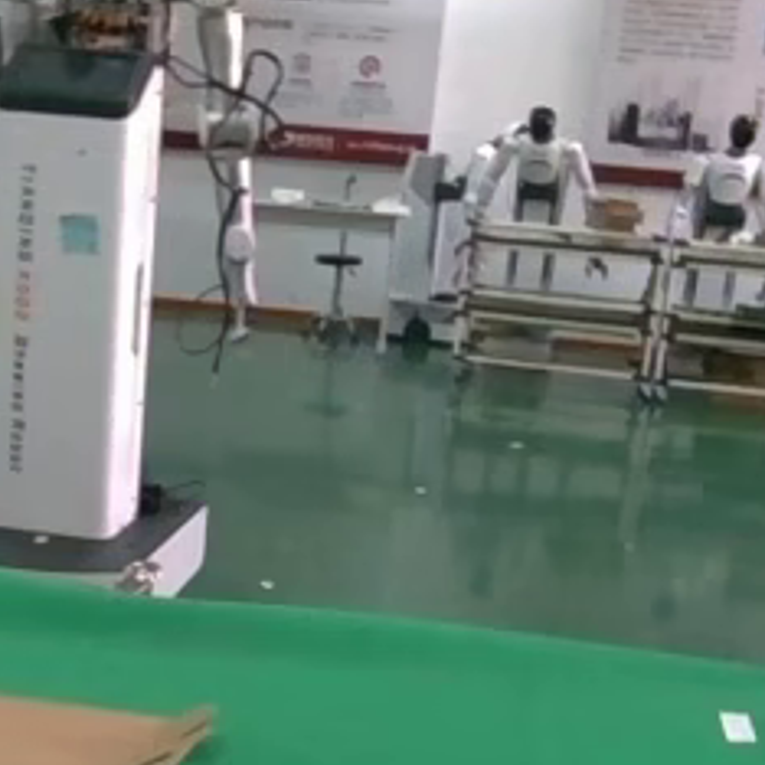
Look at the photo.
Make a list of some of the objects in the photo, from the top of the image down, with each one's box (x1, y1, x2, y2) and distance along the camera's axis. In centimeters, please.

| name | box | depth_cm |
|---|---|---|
| white robot | [468, 105, 598, 291] | 624.1 |
| brown cardboard box | [585, 196, 644, 235] | 628.8 |
| black stool | [307, 248, 363, 350] | 679.6 |

